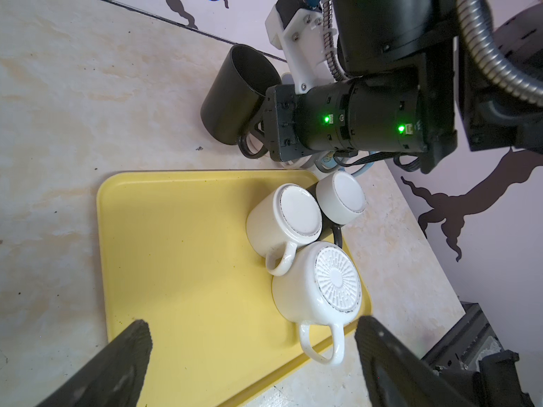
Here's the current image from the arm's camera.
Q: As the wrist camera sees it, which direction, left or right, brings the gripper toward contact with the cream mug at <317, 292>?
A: right
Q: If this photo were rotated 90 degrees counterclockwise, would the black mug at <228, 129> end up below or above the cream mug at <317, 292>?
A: below
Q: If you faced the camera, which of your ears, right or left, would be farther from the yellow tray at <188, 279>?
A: left
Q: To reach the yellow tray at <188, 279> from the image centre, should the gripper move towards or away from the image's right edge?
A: away from
